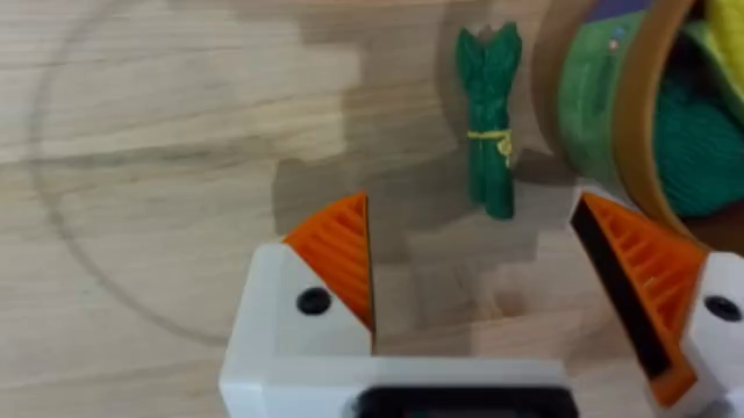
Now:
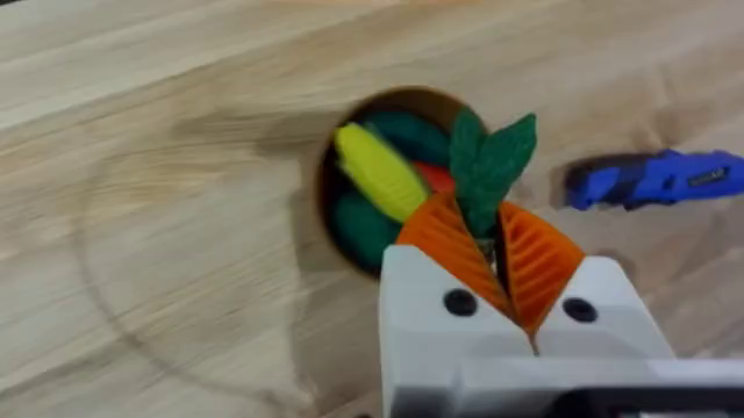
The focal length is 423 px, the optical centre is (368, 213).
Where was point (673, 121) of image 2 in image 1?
out of view
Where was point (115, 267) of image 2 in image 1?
[267, 28]
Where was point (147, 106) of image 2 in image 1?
out of view
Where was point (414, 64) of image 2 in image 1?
out of view
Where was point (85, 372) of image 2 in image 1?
[193, 168]
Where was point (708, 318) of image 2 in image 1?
out of view
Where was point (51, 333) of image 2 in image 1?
[159, 99]
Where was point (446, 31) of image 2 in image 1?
out of view
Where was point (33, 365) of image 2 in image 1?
[127, 135]
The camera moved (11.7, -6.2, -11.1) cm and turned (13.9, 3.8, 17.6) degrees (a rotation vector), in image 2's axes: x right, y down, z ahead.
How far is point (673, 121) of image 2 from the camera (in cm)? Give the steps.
In image 1: out of view, so can't triangulate
Estimated depth: about 45.0 cm
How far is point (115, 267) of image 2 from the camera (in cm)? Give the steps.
In image 1: (267, 28)
Lens distortion: small
Without the rotation = (267, 28) rotated by (-13.9, -3.8, -17.6) degrees = (210, 177)
Disparity in x = 210 - 115 = 95 px
Pixels from centre = 210 - 368 = -158 px
Depth = (focal length * move right - pixels from centre * move ahead) / disparity = (423 * 11.7 - (-158) * (-11.1)) / 95 = (4949.1 - 1753.8) / 95 = 3195.3 / 95 = 33.6 cm
